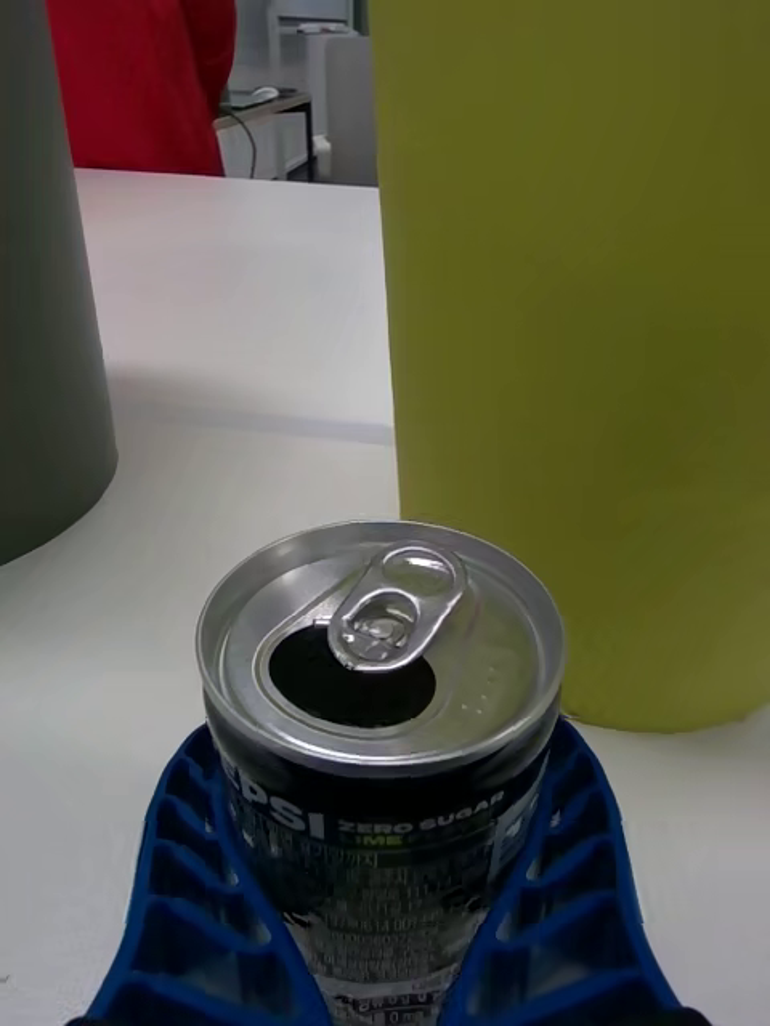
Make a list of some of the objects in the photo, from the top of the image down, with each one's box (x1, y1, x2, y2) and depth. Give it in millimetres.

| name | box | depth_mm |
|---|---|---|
| yellow-green cylinder | [372, 0, 770, 731] | 108 |
| dark gray cylinder | [0, 0, 117, 564] | 254 |
| white computer mouse | [252, 85, 279, 103] | 2323 |

